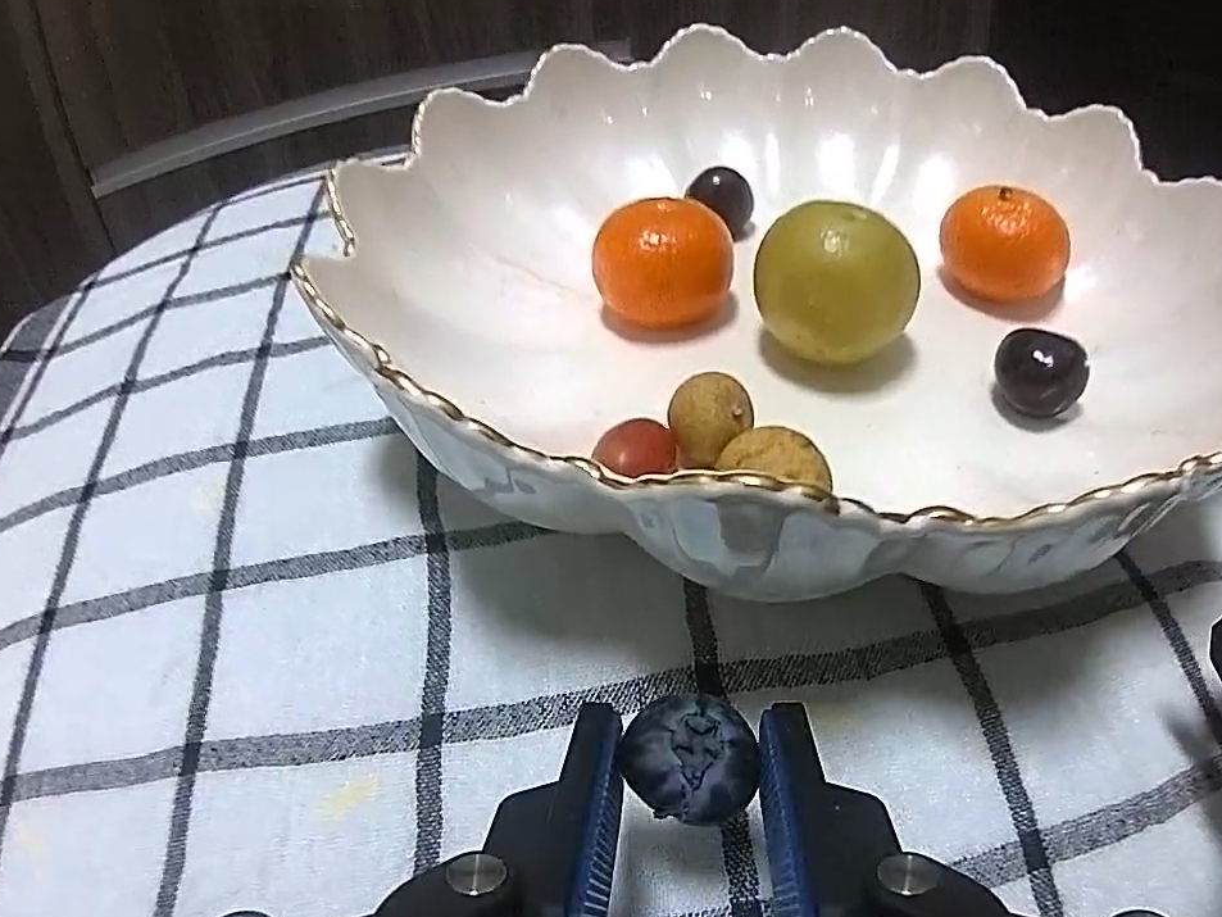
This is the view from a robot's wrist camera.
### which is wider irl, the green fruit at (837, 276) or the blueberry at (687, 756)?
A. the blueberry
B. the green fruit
B.

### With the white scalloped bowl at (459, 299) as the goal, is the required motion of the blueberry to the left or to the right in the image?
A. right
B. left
B.

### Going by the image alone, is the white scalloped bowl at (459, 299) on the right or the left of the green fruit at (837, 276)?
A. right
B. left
B.

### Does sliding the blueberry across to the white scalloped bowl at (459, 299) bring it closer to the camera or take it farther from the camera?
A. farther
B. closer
A.

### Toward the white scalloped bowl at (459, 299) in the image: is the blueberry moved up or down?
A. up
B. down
A.

